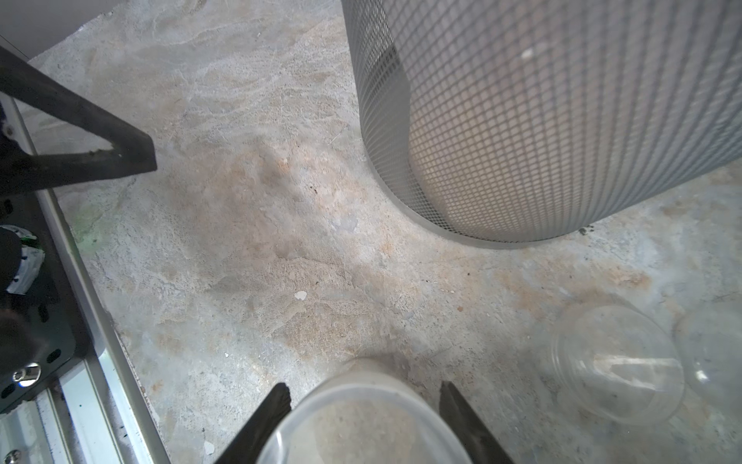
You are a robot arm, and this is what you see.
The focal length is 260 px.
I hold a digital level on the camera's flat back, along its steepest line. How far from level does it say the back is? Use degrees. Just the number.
21

